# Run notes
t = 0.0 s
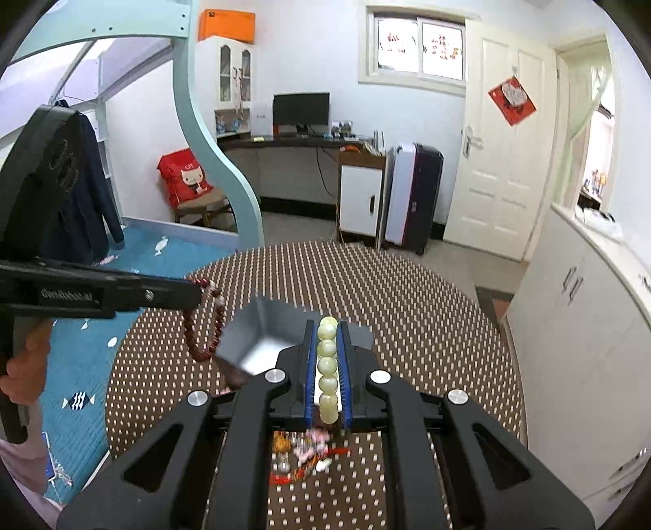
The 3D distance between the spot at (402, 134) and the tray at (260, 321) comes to 2.00 m.
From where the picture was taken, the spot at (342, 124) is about 1.80 m away.
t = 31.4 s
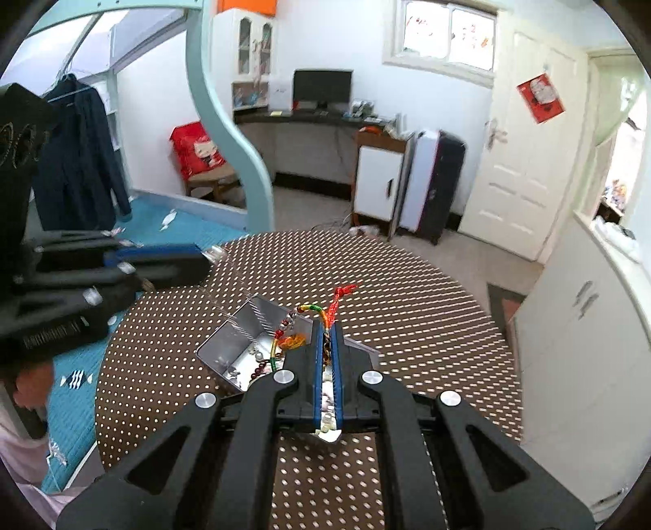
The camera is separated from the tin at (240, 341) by 0.25 m.
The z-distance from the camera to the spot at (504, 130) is 1.30 m.
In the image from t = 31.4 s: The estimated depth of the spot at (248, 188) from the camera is 0.81 m.
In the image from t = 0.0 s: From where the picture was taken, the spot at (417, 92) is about 1.56 m away.
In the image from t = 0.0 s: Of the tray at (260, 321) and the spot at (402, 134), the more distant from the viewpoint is the spot at (402, 134).
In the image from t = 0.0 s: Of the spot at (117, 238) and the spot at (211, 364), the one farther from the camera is the spot at (117, 238).
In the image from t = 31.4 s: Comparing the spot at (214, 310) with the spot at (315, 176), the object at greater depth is the spot at (315, 176).
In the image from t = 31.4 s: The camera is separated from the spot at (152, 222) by 0.99 m.
